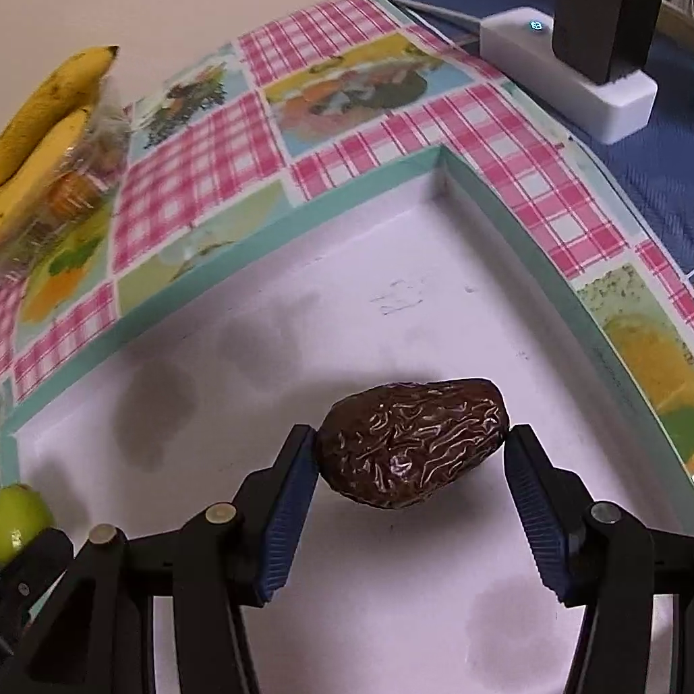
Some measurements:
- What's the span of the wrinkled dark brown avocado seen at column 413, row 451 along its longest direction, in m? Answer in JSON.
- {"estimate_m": 0.055}
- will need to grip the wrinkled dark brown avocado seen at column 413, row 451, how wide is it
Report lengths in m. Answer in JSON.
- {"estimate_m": 0.033}
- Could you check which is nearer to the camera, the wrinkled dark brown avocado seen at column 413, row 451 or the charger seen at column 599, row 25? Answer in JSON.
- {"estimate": "wrinkled dark brown avocado"}
